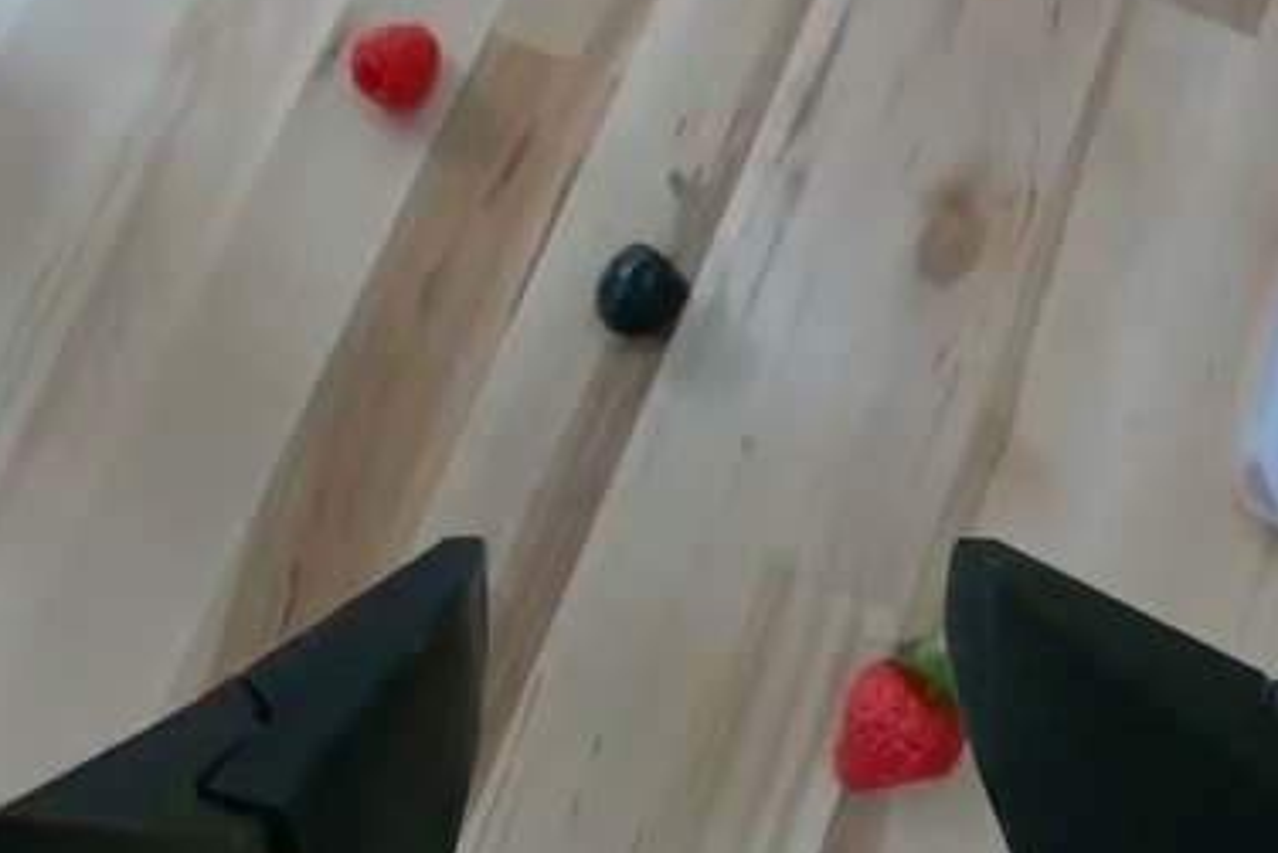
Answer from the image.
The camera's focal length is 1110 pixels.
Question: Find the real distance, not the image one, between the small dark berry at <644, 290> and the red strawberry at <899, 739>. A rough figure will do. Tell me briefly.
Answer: It's about 13cm.

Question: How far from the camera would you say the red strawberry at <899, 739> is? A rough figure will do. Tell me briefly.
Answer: Somewhere near 27cm.

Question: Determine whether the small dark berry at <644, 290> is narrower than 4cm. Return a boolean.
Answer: true

